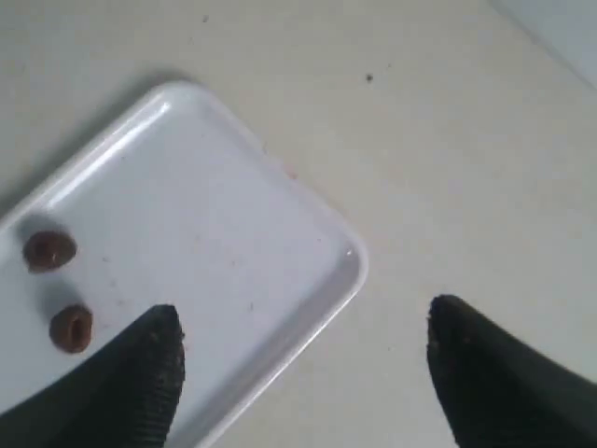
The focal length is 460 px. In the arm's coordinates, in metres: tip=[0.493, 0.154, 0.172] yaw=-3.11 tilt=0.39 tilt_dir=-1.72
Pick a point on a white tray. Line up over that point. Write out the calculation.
White tray: pixel (181, 217)
Spot straight below the gripper: (272, 263)
Gap right in the image ≈ -0.061 m
Gap up in the image ≈ 0.031 m
Image right, in the arm's axes = (cos(yaw), sin(yaw)) = (cos(-3.11), sin(-3.11)) = (-1.000, -0.032)
Image up, in the arm's axes = (-sin(yaw), cos(yaw)) = (0.032, -1.000)
Move = gap right × image right + gap up × image up = -0.061 × (-1.000, -0.032) + 0.031 × (0.032, -1.000) = (0.062, -0.029) m
New position = tip + move = (0.493, 0.154) + (0.062, -0.029) = (0.555, 0.125) m
Length of the move = √(0.062² + (-0.029)²) = 0.068 m
Already lined up (within 0.02 m)? 0.068 ≥ 0.02, so no
